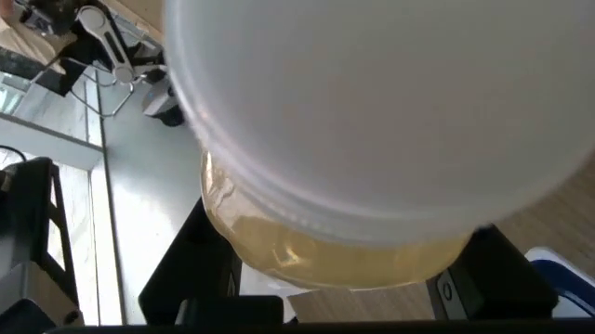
1. Is pixel (53, 152) farther from the camera than pixel (183, 128)?
Options: Yes | No
Yes
2. distance pixel (156, 111) and pixel (53, 152)
Options: 2.35 m | 1.14 m
1.14 m
3. Estimate depth: pixel (164, 114).
Options: 1.72 m | 0.83 m
1.72 m
4. Based on this photo, what's the distance between pixel (183, 128) and pixel (164, 114)?
Options: 0.09 m | 0.02 m | 0.04 m | 0.19 m
0.19 m
5. What's the range from the camera to pixel (156, 111)?
Options: 0.77 m | 1.68 m
1.68 m
